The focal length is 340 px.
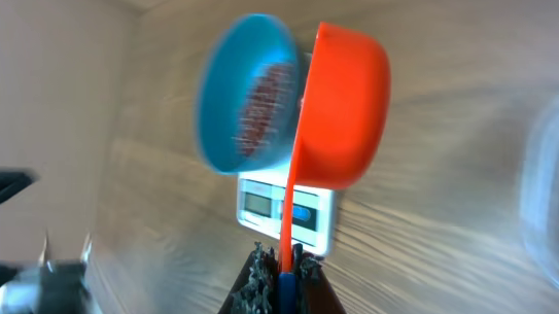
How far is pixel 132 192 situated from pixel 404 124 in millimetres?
699

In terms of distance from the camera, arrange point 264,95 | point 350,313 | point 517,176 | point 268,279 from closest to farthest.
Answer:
point 268,279
point 517,176
point 350,313
point 264,95

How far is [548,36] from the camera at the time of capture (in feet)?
0.767

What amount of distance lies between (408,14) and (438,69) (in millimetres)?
71

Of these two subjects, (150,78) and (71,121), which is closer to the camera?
(150,78)

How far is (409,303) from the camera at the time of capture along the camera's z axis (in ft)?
0.930

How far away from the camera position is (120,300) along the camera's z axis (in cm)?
76.1

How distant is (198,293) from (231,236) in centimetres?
12.3

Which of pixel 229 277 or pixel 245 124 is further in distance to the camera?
pixel 229 277

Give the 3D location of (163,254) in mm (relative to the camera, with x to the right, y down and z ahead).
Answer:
(-219, 184, 643)

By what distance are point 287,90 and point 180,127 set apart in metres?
0.373

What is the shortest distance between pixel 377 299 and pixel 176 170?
18.37 inches

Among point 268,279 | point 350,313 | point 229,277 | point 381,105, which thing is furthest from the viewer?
point 229,277

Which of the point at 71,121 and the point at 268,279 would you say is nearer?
the point at 268,279

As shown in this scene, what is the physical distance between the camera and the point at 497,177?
9.70 inches

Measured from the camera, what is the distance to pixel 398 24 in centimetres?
33.0

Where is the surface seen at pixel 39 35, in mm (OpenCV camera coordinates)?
(-622, -316, 874)

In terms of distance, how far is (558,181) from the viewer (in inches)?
6.65

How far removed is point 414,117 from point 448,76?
0.046m

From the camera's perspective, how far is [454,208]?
0.877 ft

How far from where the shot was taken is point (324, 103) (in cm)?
10.2

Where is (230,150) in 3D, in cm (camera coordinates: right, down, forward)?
(-5.8, -0.8, 39.7)

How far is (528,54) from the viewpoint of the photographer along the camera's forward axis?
0.241 m
